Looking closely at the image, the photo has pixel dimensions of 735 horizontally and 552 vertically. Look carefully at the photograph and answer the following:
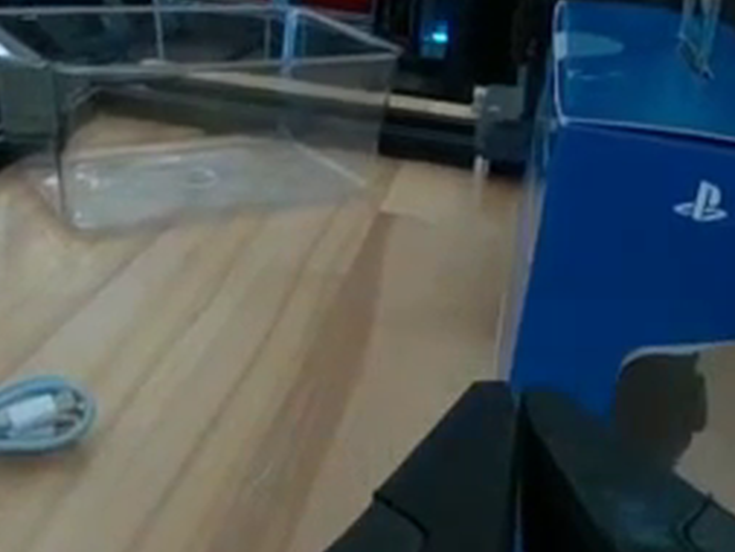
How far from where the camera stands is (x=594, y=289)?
0.203 meters

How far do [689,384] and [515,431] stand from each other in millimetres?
135

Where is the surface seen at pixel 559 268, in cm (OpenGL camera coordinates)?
(4.2, 0.2, -20.3)

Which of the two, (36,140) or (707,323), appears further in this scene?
(36,140)

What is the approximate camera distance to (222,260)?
549 millimetres

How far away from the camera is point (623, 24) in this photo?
11.62 inches

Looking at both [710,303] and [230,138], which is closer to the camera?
[710,303]

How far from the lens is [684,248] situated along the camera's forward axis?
19.6 centimetres

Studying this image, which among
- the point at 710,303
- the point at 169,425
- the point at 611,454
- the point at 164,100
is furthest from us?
the point at 164,100

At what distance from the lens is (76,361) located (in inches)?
17.20

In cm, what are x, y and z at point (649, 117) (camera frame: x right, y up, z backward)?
(6.0, 3.4, -19.6)

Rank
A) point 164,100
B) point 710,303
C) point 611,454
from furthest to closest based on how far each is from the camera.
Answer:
1. point 164,100
2. point 710,303
3. point 611,454

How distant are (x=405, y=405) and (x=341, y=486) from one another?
67 millimetres

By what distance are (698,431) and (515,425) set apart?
0.472 ft

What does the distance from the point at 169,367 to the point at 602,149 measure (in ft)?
0.965

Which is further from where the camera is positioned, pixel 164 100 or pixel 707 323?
pixel 164 100

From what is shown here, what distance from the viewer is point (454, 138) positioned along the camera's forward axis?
2.471ft

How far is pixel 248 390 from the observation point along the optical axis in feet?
1.404

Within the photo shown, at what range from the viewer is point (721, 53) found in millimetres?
273

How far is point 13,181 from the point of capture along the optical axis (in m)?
0.626

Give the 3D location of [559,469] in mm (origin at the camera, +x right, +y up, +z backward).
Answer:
(17, -17, -83)

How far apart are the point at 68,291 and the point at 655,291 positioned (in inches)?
14.43

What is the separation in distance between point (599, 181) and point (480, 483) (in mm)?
127
